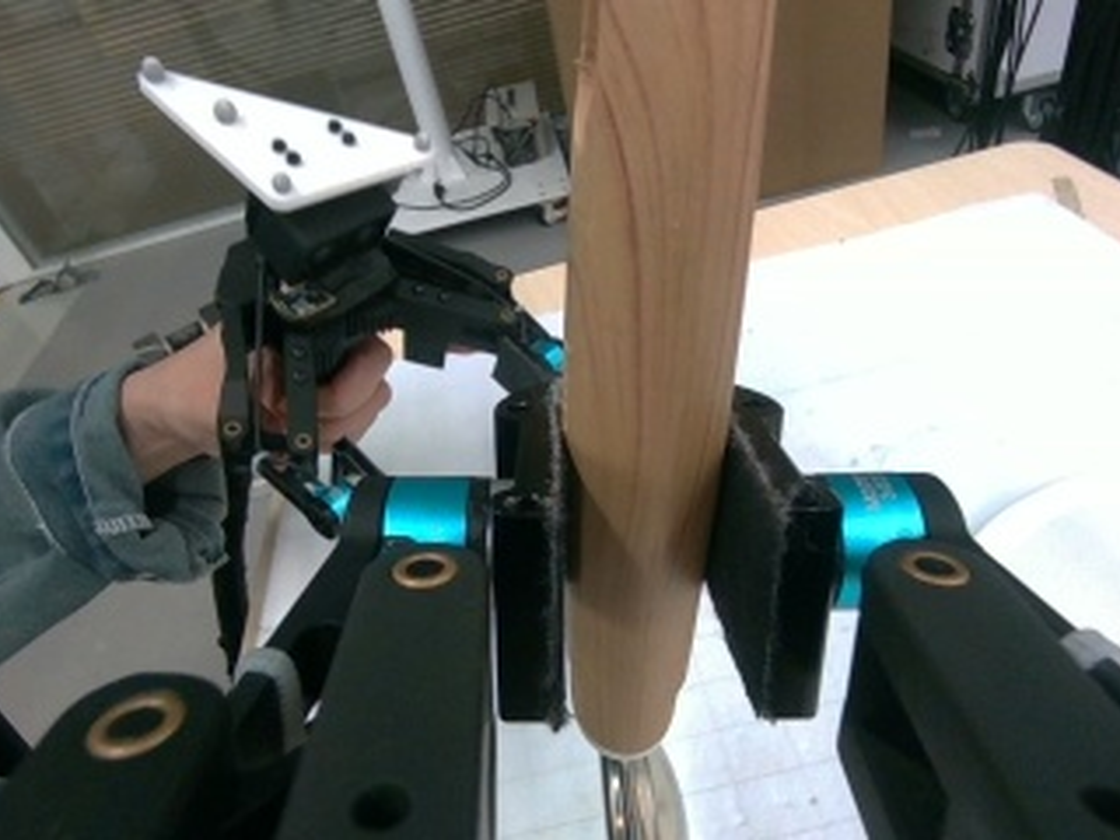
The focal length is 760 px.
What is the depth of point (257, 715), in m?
0.062
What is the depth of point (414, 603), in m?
0.065
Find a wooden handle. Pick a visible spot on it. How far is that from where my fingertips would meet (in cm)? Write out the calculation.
Where the fingertips would meet: pixel (613, 462), depth ≈ 11.2 cm
Wooden handle: pixel (673, 57), depth ≈ 6.7 cm
Forward = object depth − fingertip depth = 6.7 − 11.2 = -4.5 cm
Right of the fingertips ≈ 0.2 cm
Down from the fingertips ≈ -3.8 cm
Distance = √(forward² + right² + down²) = √((-4.5)² + 0.2² + (-3.8)²) = 5.9 cm
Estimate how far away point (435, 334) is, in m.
0.301
